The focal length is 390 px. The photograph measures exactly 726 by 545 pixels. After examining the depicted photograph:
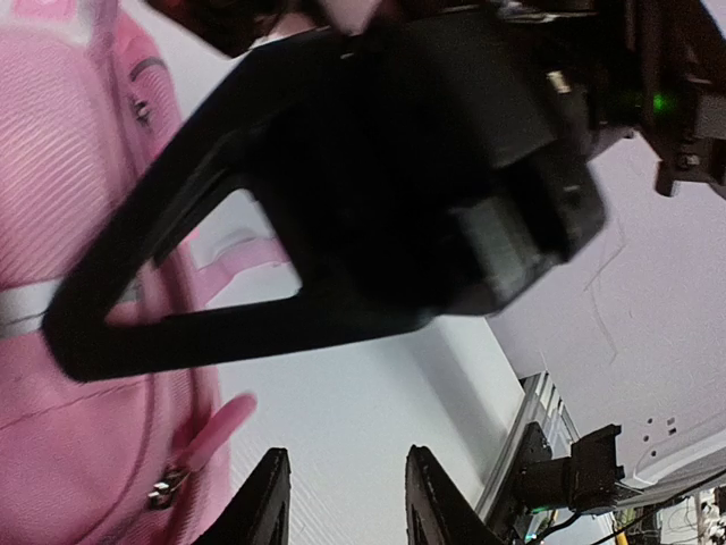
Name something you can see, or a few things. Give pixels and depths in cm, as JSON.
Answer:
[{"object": "bag", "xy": [68, 170], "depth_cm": 7.1}]

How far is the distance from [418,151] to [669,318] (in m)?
0.532

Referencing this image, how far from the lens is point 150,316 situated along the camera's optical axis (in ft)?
0.262

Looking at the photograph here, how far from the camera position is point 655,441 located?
253 millimetres

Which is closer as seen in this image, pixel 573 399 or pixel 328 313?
pixel 328 313

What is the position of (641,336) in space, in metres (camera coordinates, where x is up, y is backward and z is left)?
(-0.097, -0.420, -0.393)

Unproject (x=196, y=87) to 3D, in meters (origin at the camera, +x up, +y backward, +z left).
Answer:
(0.180, -0.343, 0.159)

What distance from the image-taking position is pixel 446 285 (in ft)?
0.216

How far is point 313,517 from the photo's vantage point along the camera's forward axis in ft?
0.781

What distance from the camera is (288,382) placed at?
279mm

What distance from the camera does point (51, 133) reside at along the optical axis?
0.069 metres

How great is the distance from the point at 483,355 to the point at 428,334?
0.114 m

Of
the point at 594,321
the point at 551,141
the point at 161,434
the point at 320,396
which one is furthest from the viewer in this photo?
the point at 594,321

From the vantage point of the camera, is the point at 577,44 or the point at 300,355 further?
the point at 300,355

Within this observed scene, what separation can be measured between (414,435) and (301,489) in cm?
13.4

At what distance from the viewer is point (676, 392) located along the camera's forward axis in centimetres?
40.3

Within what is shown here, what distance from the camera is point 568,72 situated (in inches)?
3.38

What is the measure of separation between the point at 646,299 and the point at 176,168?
0.540m
